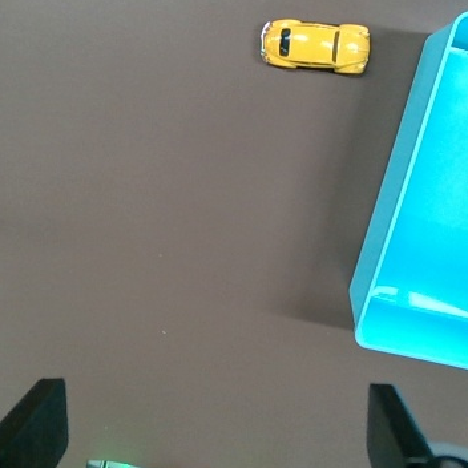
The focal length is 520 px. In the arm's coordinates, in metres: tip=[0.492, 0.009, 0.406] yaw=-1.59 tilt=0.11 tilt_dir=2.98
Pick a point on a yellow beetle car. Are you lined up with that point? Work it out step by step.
Yellow beetle car: pixel (293, 44)
Spot straight below the gripper: (247, 178)
Offset right in the image ≈ 0.047 m
Offset up in the image ≈ 0.138 m
Image right, in the arm's axes = (cos(yaw), sin(yaw)) = (cos(-1.59), sin(-1.59)) = (-0.019, -1.000)
Image up, in the arm's axes = (-sin(yaw), cos(yaw)) = (1.000, -0.019)
Move = offset right * image right + offset up * image up = 0.047 * (-0.019, -1.000) + 0.138 * (1.000, -0.019) = (0.137, -0.050) m
Goal = tip + move = (0.492, 0.009) + (0.137, -0.050) = (0.629, -0.041) m
Distance to move = sqrt(0.137^2 + (-0.050)^2) = 0.146 m
Lined up (within 0.02 m)? 0.146 >= 0.02, so no
